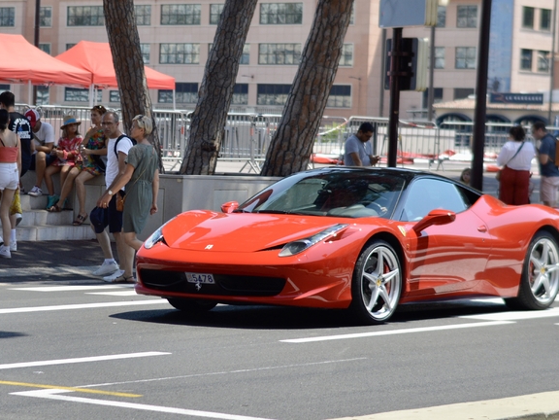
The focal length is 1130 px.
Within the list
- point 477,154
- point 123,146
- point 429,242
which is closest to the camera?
point 429,242

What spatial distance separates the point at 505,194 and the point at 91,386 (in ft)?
42.4

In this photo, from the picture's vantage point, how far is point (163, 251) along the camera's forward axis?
29.2ft

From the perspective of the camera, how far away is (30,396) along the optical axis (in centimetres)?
588

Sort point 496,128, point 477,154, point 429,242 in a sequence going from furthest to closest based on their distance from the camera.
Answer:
1. point 496,128
2. point 477,154
3. point 429,242

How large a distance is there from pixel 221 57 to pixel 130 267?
5.79 meters

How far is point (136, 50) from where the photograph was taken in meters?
16.3

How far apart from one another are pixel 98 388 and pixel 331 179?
165 inches

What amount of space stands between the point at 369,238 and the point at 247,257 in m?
1.01

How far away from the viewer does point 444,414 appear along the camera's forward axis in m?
5.42

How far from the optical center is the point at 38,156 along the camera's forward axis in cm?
1647

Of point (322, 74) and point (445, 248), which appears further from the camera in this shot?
point (322, 74)

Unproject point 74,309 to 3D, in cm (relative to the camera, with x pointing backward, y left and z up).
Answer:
(-987, 179, -87)

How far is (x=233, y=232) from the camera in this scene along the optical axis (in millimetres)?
8862

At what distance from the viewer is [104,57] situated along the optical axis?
109 feet

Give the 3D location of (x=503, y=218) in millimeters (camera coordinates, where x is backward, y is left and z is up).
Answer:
(-10328, -2049, -76)

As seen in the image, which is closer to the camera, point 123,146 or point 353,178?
point 353,178

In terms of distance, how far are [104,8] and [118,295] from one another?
650 centimetres

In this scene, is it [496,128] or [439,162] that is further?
[496,128]

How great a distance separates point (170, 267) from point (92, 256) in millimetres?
6024

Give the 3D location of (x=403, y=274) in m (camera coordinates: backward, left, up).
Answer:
(-9.14, -1.00, -0.52)

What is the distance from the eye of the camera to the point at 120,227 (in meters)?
12.2

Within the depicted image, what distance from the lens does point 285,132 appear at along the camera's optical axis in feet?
54.9
